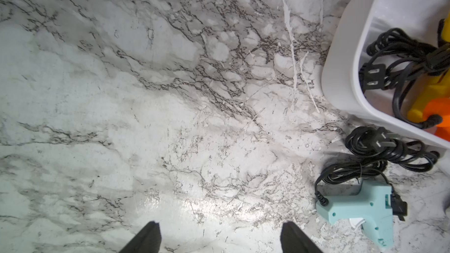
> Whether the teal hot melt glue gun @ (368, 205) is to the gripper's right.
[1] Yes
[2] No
1
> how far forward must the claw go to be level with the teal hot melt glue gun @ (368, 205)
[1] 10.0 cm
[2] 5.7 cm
1
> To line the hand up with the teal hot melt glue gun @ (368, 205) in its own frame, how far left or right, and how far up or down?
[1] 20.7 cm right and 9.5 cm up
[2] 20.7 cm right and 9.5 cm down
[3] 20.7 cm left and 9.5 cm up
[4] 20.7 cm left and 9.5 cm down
2
